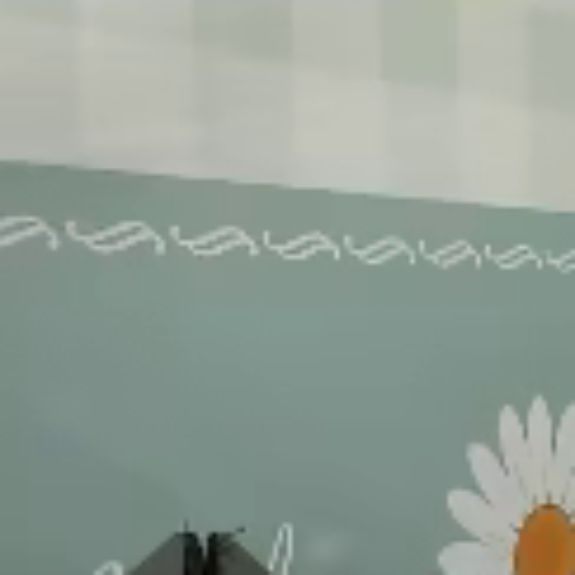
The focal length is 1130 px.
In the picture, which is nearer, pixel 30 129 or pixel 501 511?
pixel 30 129

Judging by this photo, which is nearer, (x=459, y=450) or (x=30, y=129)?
(x=30, y=129)

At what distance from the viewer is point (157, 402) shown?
32.2 centimetres

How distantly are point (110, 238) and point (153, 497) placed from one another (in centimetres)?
7.5

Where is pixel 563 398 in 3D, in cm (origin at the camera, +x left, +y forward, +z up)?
(-10.6, 44.3, -4.3)

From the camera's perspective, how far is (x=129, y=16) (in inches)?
12.90

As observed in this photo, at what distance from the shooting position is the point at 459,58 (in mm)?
418

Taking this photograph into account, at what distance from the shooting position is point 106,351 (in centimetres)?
31.3

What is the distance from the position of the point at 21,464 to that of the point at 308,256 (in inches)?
4.68

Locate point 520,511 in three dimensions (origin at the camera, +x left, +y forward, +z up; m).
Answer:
(-0.087, 0.422, -0.083)

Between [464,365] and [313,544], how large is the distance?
93 millimetres

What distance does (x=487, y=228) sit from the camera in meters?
0.423

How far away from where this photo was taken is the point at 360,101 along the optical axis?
38.4 cm

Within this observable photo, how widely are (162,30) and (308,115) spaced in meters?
0.058

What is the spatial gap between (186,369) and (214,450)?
2.6cm

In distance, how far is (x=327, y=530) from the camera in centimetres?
36.0

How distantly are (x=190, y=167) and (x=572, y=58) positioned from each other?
0.194 meters

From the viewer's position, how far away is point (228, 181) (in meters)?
0.346

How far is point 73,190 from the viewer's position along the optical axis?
1.018 feet

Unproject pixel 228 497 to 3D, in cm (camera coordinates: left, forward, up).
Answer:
(1.8, 33.5, -6.3)
